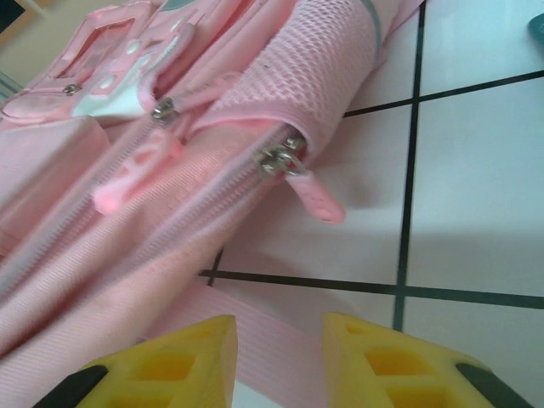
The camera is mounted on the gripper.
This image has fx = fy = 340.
How much distance separates the camera from the strap at (263, 319)? -> 6.1 in.
Can you measure the point at (474, 116) to the point at (504, 50)? -> About 1.6 in.
Depth of the point at (355, 187) from the viewer? -> Depth: 6.5 in.
